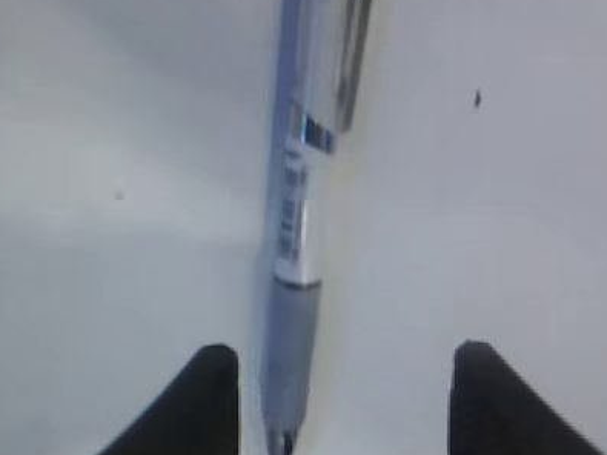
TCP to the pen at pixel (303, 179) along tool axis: 5.8 cm
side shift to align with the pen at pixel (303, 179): left 0.9 cm
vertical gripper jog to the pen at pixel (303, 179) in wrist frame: up 1.7 cm
